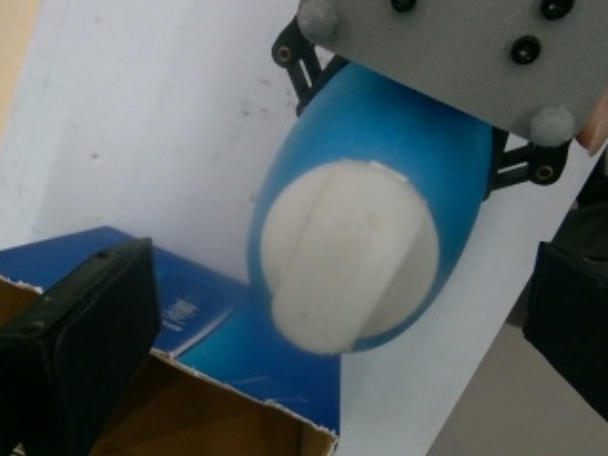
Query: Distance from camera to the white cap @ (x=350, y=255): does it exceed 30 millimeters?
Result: yes
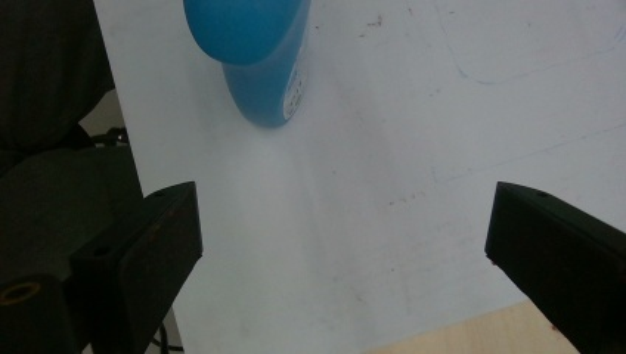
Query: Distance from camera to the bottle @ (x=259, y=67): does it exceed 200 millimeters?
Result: no
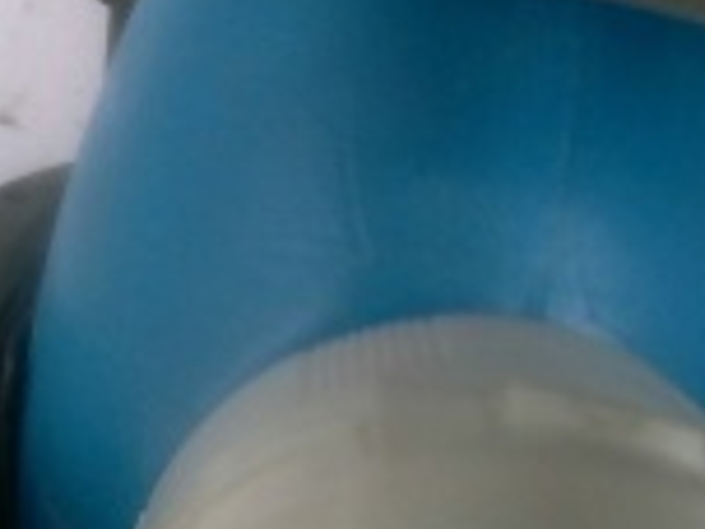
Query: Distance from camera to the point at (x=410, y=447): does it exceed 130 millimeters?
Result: no
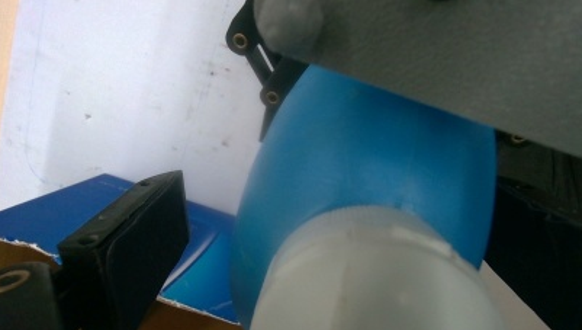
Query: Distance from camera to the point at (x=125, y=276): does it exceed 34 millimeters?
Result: yes
